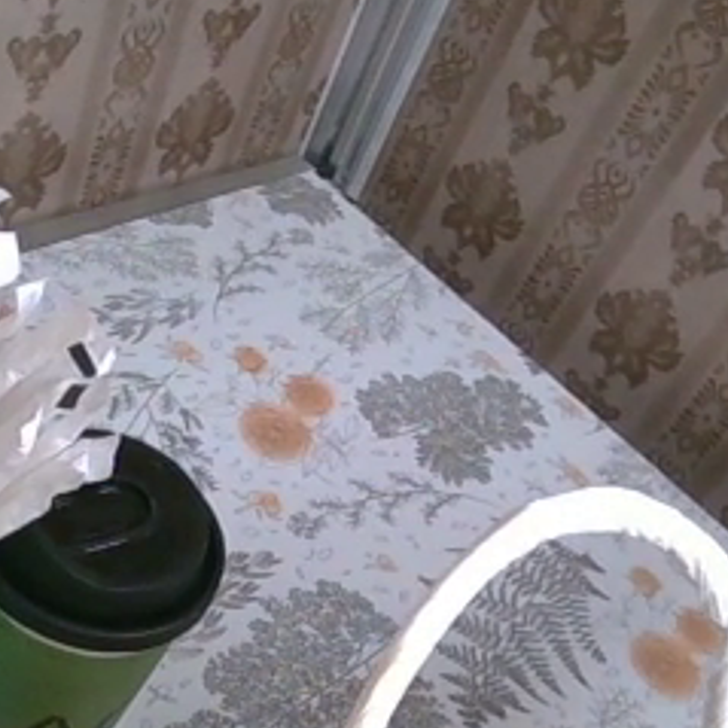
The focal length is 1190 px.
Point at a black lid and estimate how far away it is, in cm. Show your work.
Pixel: (123, 561)
Opposite edges: (35, 633), (201, 494)
Apparent size = √((201 − 35)² + (633 − 494)²) = 217 px
Physical size ≈ 7.6 cm
Distance = focal length × physical size ÷ apparent size = 1190 × 7.6 ÷ 217 = 41.7 cm
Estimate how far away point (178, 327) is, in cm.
66.4
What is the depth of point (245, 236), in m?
0.74
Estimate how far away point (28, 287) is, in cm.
31.3
